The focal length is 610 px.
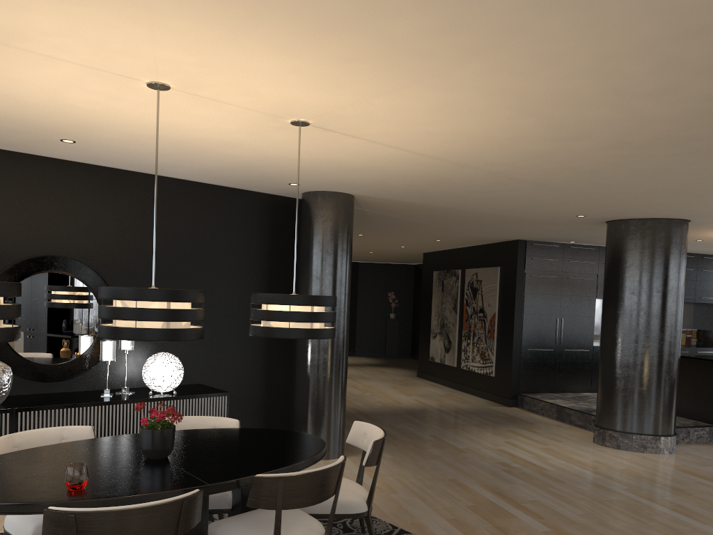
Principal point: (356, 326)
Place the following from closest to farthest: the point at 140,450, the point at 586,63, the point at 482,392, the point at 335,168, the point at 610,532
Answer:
the point at 586,63 < the point at 140,450 < the point at 610,532 < the point at 335,168 < the point at 482,392

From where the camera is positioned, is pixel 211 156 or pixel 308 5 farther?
pixel 211 156

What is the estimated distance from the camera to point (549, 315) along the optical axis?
10.2 meters

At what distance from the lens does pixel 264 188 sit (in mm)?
6177

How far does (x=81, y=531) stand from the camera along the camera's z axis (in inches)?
94.7

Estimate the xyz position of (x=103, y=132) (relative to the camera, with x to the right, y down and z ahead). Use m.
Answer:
(-1.74, -1.33, 4.23)

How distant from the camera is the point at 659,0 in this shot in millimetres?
2121

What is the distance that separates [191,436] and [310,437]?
75cm

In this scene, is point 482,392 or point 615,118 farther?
point 482,392

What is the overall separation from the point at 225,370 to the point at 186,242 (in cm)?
133

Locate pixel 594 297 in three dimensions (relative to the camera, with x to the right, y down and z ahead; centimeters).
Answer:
(405, -49, 1043)

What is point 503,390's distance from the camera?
1024 cm

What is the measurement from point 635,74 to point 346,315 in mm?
3974

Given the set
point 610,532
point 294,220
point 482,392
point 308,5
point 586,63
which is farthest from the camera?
point 482,392

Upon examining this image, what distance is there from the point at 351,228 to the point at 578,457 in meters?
3.58

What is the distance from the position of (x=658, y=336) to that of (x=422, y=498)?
375cm

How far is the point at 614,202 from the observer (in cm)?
616

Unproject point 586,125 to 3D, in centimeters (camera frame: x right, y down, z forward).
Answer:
(135, -118, 360)

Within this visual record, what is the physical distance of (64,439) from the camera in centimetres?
378

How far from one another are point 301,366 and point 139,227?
2062 mm

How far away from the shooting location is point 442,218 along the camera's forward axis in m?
7.84

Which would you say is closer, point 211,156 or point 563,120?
point 563,120

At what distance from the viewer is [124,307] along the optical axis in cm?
300
